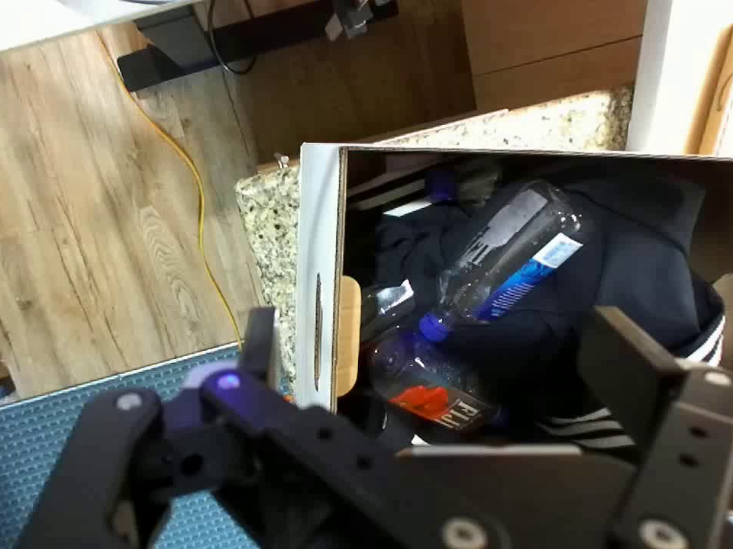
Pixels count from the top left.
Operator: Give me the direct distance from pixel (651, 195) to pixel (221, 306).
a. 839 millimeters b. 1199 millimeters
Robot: b.
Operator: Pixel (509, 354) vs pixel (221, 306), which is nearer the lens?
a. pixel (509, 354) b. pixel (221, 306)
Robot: a.
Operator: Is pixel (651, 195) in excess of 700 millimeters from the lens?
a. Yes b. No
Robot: b.
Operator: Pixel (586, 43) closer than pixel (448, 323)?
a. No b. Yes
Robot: a.
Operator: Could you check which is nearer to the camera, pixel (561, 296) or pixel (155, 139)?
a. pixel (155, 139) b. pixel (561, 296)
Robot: b.
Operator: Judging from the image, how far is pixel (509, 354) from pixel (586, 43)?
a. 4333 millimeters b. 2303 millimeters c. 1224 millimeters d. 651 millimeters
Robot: d.
